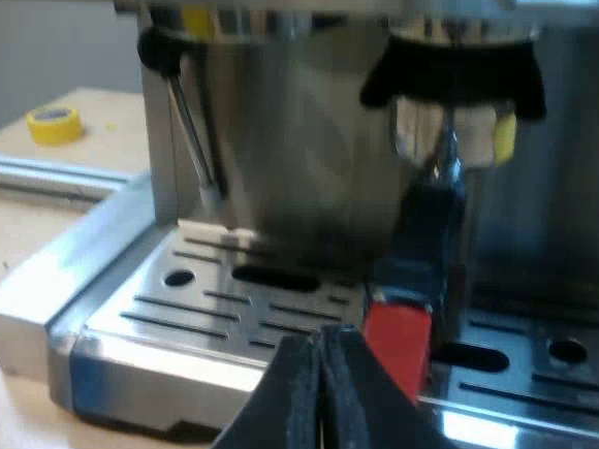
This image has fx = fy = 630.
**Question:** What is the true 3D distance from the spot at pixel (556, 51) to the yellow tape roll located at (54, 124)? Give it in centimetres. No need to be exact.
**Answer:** 55 cm

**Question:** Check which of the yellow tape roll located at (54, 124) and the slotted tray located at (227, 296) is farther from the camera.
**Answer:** the yellow tape roll

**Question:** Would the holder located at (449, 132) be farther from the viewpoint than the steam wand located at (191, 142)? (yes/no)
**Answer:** no

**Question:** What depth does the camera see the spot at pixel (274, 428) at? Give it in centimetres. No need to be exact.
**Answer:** 8 cm

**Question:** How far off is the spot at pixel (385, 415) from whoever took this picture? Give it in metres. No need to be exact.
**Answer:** 0.08 m

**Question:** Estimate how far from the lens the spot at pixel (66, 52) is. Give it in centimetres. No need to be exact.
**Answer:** 94 cm

